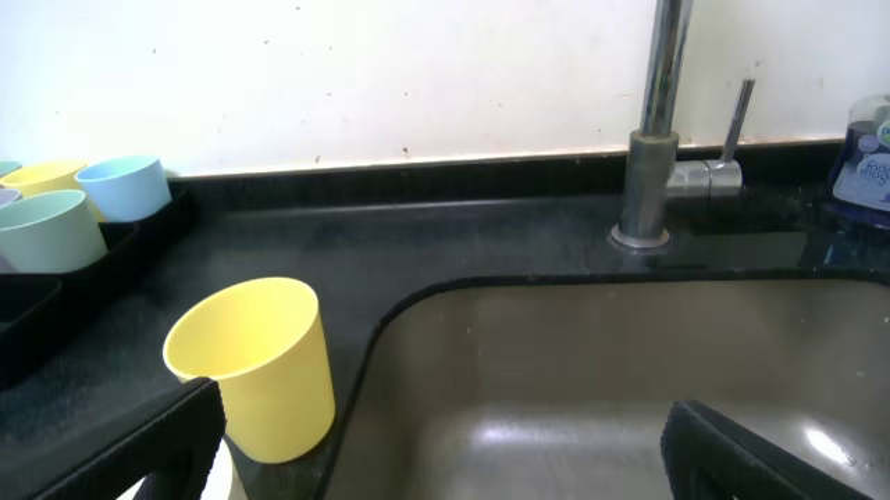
sideways move to the soap bottle at [867, 153]: 31.9 cm to the right.
the soap bottle at [867, 153] offset from the jaw tips along pointing direction: 30.1 cm.
